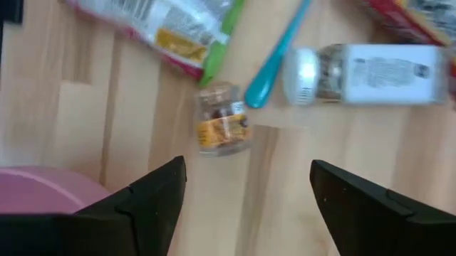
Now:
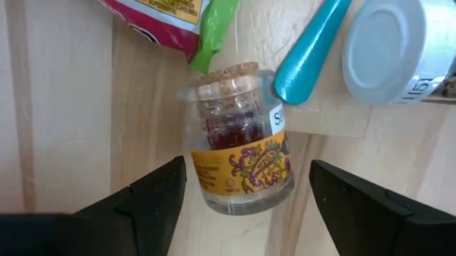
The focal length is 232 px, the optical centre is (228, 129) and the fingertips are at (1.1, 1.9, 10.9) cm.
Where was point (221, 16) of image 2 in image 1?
[214, 59]
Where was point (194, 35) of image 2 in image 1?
[201, 69]
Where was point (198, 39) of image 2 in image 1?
[202, 71]
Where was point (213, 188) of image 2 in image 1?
[205, 142]
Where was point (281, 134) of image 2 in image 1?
[239, 115]
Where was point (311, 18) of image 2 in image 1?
[267, 60]
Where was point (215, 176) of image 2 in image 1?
[206, 135]
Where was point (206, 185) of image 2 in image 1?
[201, 142]
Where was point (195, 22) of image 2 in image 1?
[201, 63]
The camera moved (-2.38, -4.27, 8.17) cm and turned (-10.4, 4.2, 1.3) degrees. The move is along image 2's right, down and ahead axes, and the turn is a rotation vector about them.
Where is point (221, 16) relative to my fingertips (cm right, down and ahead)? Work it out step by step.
Same point in image 1: (214, 59)
Lens distortion: small
With the camera's turn undone = (214, 59) rotated by (10.4, -4.2, -1.3) degrees = (193, 10)
Parallax in x = 193 − 221 = -28 px
Pixels from centre = 193 − 228 = -35 px
Depth = (focal length × move right − pixels from centre × move ahead) / parallax = (232 × (-2.38) − (-35) × 8.17) / (-28) = (-552.16 − (-285.95)) / (-28) = -266.21 / (-28) = 9.5 cm
Right of the camera = (x − centre x) × depth / focal length = (221 − 228) × 9.5 / 232 = -0.3 cm
Down from the camera = (y − centre y) × depth / focal length = (16 − 129) × 9.5 / 232 = -4.6 cm
Offset = (right, down, depth) − fingertips = (-0.3, -4.6, 9.5) − (1.1, 1.9, 10.9) = (-1.4, -6.5, -1.4) cm
Is that point where the fingertips would close? no
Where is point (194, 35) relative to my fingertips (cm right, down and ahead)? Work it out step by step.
Same point in image 1: (201, 69)
Lens distortion: small
With the camera's turn undone = (201, 69) rotated by (10.4, -4.2, -1.3) degrees = (179, 21)
Parallax in x = 179 − 194 = -15 px
Pixels from centre = 179 − 228 = -49 px
Depth = (focal length × move right − pixels from centre × move ahead) / parallax = (232 × (-2.38) − (-49) × 8.17) / (-15) = (-552.16 − (-400.33)) / (-15) = -151.83 / (-15) = 10.1 cm
Right of the camera = (x − centre x) × depth / focal length = (194 − 228) × 10.1 / 232 = -1.5 cm
Down from the camera = (y − centre y) × depth / focal length = (35 − 129) × 10.1 / 232 = -4.1 cm
Offset = (right, down, depth) − fingertips = (-1.5, -4.1, 10.1) − (1.1, 1.9, 10.9) = (-2.6, -6.0, -0.8) cm
Is that point where the fingertips would close? no
